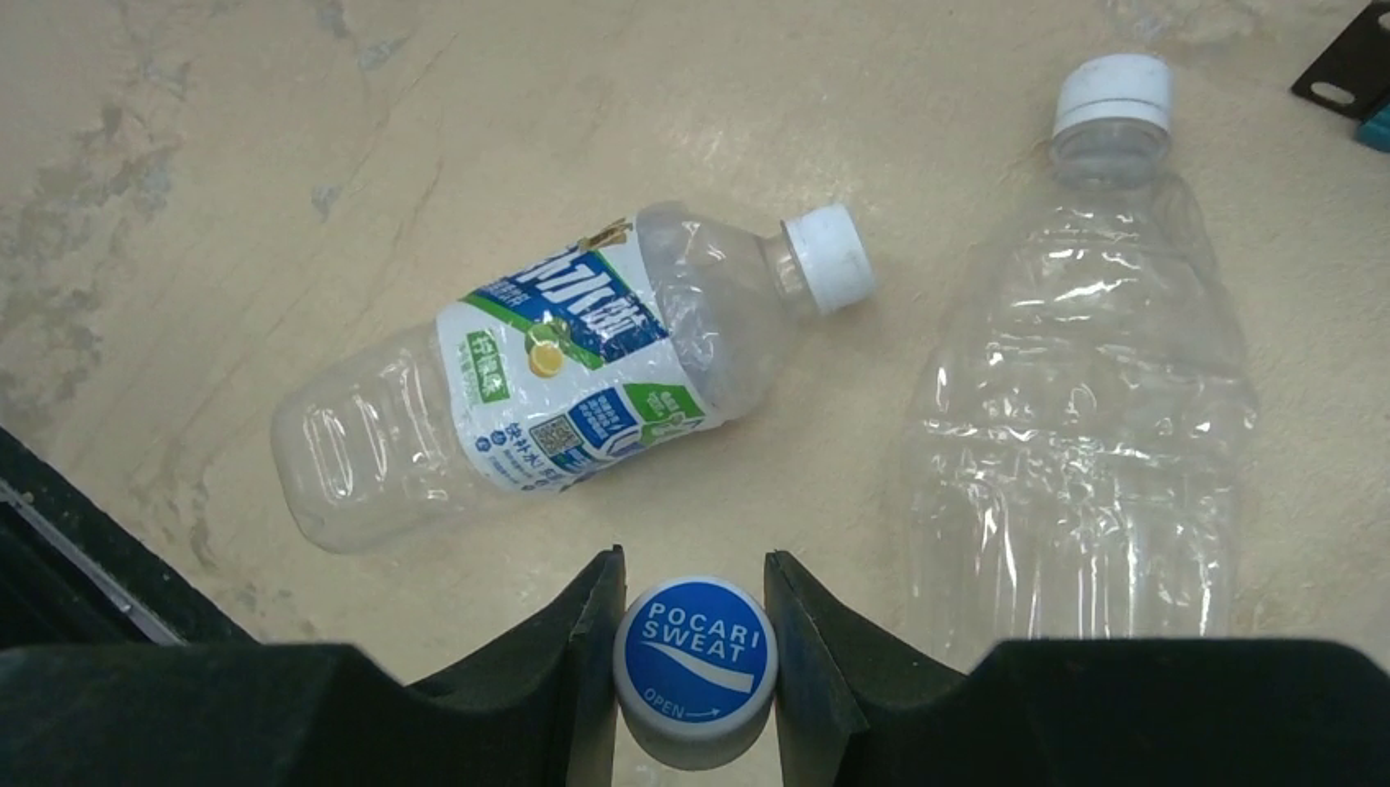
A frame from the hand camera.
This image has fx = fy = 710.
Q1. If you measured both the white cap at [823, 233] and the bottle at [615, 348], which would turn out narrower?
A) the bottle B) the white cap
A1. B

Q2. Up or down: where is the blue cap at [697, 643] in the image relative to the white cap at [823, 233]?
A) up B) down
A2. B

Q3. Relative to the camera, is the white cap at [823, 233] closer or farther than the blue cap at [697, 643]?
A) farther B) closer
A3. A

Q4. The blue cap at [697, 643] doesn't move, so does the bottle have to travel farther from the camera or closer to the camera to get to it?
A) farther B) closer
A4. B

Q5. Down or up in the picture: which way must the blue cap at [697, 643] go to end up at the bottle?
A) down B) up
A5. B

